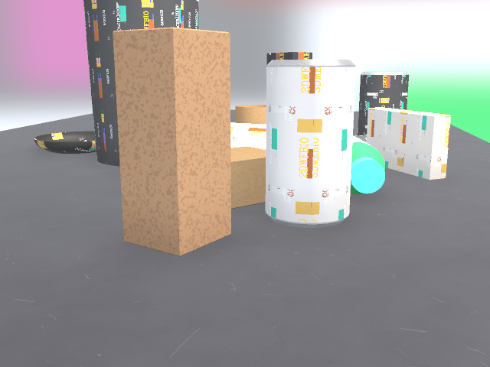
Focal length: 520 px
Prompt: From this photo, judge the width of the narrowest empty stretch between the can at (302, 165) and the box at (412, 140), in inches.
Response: 6.5 inches

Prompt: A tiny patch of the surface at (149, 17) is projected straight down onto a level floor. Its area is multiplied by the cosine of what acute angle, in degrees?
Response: 89°

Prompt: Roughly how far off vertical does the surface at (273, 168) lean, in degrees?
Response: 0°

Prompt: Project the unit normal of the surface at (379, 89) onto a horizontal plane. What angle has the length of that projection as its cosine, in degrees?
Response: 0°

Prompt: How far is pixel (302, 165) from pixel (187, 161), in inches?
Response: 3.6 inches

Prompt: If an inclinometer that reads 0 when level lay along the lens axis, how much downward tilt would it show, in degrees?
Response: 13°

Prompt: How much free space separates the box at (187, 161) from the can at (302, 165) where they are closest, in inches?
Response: 1.6 inches

